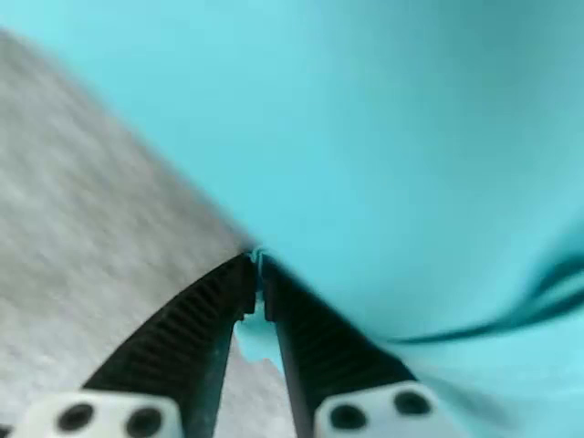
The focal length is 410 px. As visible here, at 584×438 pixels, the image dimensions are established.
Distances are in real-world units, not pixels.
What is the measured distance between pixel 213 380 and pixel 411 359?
80 mm

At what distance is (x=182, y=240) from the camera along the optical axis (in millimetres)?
128

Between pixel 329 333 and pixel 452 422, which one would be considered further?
pixel 329 333

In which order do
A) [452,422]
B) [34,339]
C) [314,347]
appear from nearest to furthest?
[452,422], [314,347], [34,339]

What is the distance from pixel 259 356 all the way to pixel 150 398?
0.249 feet

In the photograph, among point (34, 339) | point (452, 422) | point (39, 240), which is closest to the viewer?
point (452, 422)

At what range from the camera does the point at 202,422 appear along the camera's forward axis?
0.280ft

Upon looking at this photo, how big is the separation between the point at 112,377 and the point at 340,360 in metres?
0.047

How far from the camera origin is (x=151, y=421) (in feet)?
0.246

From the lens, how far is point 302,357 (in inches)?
3.64

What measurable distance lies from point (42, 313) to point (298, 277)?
0.097m

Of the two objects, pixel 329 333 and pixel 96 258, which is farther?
pixel 96 258

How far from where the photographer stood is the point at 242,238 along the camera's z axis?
0.128 metres

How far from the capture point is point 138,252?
130mm

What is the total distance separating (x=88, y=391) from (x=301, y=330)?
47mm

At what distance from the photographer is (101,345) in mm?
160

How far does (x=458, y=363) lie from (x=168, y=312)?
0.103 m

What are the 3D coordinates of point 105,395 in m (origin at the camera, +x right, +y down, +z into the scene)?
(-0.034, 0.034, 0.077)

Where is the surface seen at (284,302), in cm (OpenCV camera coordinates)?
(-0.1, 2.4, 11.2)

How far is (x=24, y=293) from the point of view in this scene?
0.478ft

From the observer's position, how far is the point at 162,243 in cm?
12.8

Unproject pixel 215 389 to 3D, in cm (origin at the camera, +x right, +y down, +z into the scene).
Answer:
(-1.7, 4.2, 9.9)

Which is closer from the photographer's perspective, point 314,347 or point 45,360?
point 314,347
